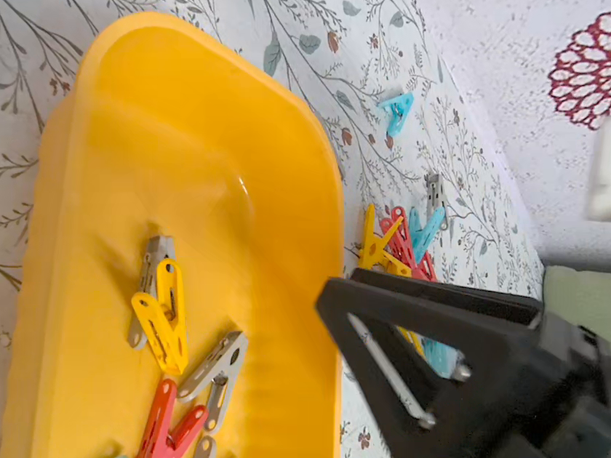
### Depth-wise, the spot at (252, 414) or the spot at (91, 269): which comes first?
The spot at (91, 269)

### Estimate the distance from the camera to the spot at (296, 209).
Roughly 11.8 in

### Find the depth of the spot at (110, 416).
Roughly 8.4 in

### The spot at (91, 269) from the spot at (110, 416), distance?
Roughly 2.6 in

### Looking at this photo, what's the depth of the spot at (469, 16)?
Roughly 24.6 in

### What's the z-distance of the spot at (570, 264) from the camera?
Roughly 35.2 in

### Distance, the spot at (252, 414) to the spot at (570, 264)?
Roughly 30.6 in

